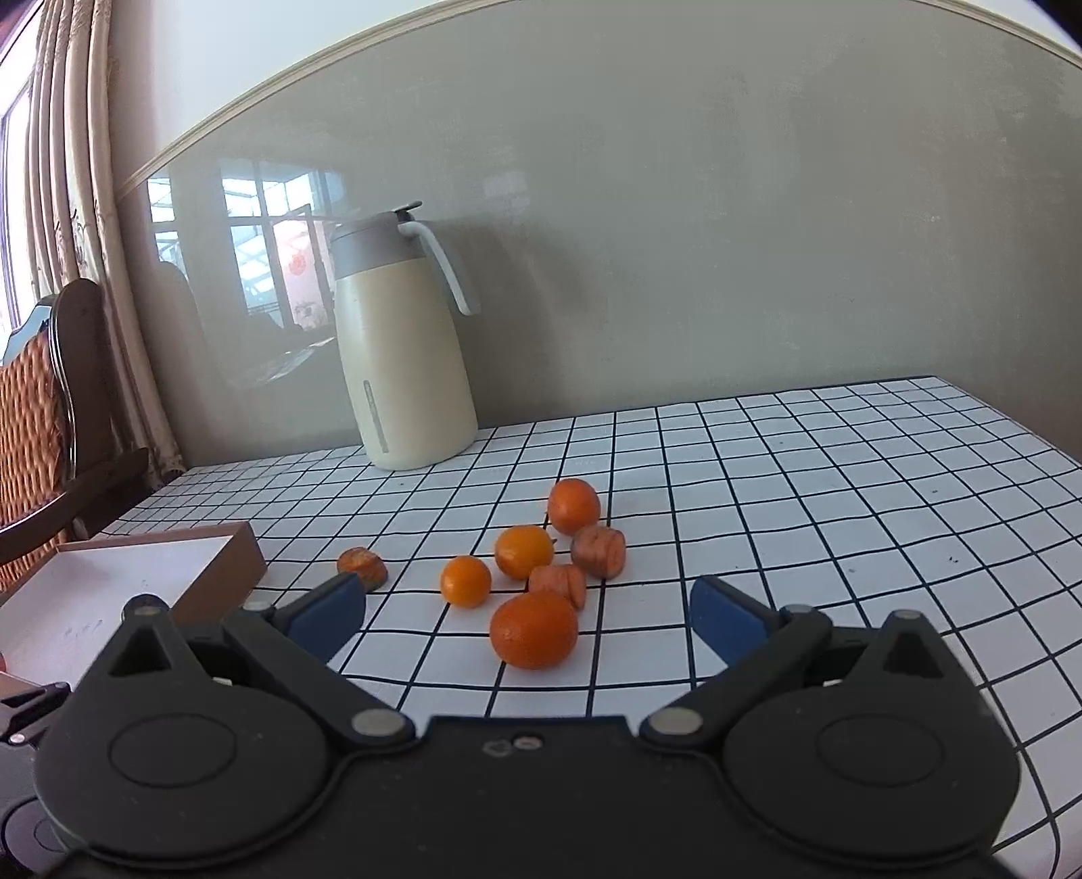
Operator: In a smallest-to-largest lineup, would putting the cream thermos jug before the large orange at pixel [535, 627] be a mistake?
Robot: yes
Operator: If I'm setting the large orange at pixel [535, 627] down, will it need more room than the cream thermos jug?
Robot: no
